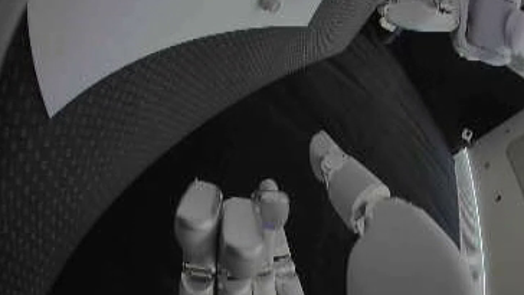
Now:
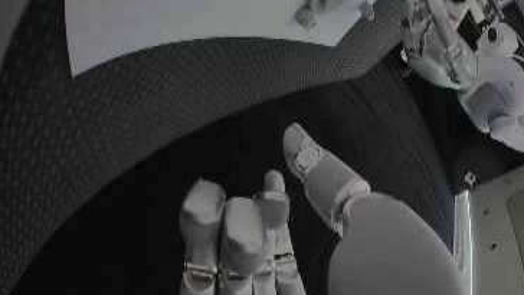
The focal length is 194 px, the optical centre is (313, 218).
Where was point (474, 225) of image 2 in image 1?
[476, 181]
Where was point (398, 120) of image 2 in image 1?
[386, 88]
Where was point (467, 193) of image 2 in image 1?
[465, 150]
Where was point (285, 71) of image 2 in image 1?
[261, 60]
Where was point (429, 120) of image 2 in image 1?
[418, 83]
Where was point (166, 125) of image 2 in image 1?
[149, 141]
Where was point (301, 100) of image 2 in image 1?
[286, 88]
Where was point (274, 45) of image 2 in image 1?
[244, 37]
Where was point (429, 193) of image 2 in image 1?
[427, 156]
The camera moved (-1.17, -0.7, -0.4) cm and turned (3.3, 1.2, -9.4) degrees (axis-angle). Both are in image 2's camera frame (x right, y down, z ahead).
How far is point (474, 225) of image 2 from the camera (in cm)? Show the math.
Match in image 1: (476, 181)
Lens distortion: too large to triangulate
Estimated depth: about 206.8 cm
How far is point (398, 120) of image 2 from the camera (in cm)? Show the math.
Match in image 1: (386, 88)
Lens distortion: too large to triangulate
Estimated depth: about 162.5 cm
